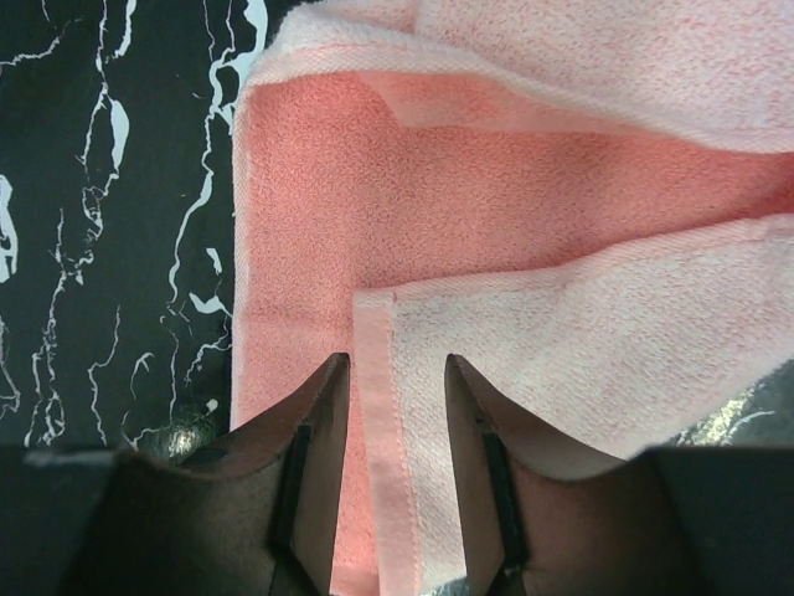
What distance is the pink towel located at column 566, row 168 from the robot's fingertips? I need it in centimetres.
=> Estimated at 8.5 cm.
